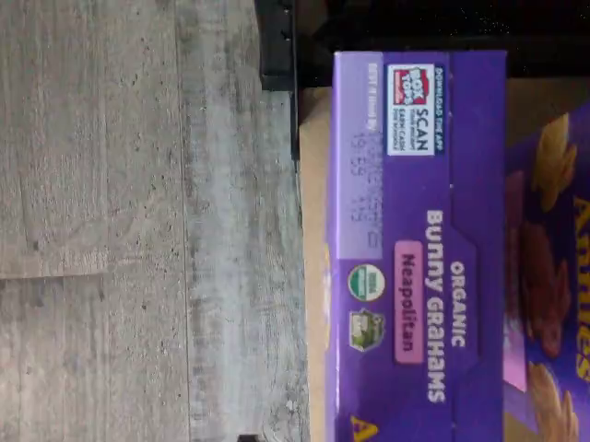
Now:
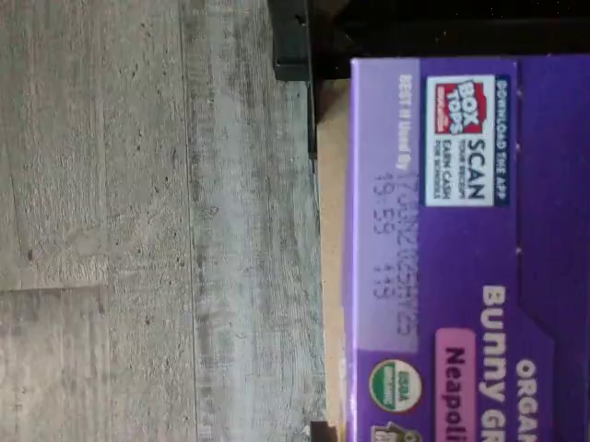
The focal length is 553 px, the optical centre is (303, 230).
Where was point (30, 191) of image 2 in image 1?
[37, 188]
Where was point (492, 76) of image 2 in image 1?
[432, 65]
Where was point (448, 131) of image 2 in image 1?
[402, 102]
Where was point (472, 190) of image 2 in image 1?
[419, 143]
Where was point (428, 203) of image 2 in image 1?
[389, 153]
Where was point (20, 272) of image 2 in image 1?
[26, 261]
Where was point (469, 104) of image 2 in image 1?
[417, 84]
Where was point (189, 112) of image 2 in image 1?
[184, 118]
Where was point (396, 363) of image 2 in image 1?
[367, 266]
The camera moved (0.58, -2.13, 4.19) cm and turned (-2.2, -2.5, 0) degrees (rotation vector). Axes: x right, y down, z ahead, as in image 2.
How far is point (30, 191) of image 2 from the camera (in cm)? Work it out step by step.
Same point in image 1: (37, 188)
Lens distortion: small
Without the rotation = (37, 188) rotated by (2.2, 2.5, 0) degrees = (65, 168)
Shift in x = 65 − 30 = 35 px
Pixels from centre = 65 − 303 = -238 px
Depth = (focal length × move right − pixels from centre × move ahead) / shift = (553 × 0.58 − (-238) × 4.19) / 35 = (320.74 − (-997.22)) / 35 = 1317.96 / 35 = 37.7 cm
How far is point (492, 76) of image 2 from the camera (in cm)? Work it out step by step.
Same point in image 1: (432, 65)
Lens distortion: small
Without the rotation = (432, 65) rotated by (2.2, 2.5, 0) degrees = (460, 40)
Shift in y = 40 − 76 = -36 px
Pixels from centre = 40 − 230 = -190 px
Depth = (focal length × move down − pixels from centre × move ahead) / shift = (553 × (-2.13) − (-190) × 4.19) / (-36) = (-1177.89 − (-796.1)) / (-36) = -381.79 / (-36) = 10.6 cm
